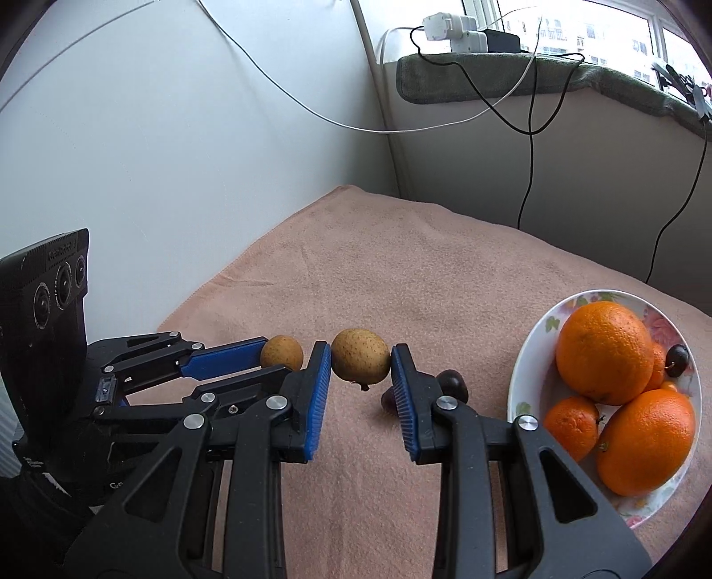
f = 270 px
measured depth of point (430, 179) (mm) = 468
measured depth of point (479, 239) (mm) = 265
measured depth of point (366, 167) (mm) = 461
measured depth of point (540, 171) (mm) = 299
